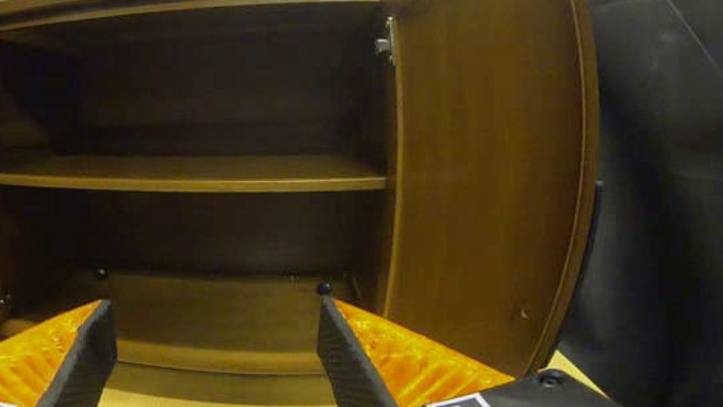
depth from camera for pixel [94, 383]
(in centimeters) Roughly 10.6 centimeters.
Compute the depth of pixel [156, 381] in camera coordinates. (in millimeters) Roughly 565 millimeters.
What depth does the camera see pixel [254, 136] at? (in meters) Roughly 0.770 meters.
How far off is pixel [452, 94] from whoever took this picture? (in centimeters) Roughly 31.1 centimeters.
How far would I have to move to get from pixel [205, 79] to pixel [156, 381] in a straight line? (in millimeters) Roughly 616 millimeters.
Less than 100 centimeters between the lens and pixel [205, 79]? Yes.
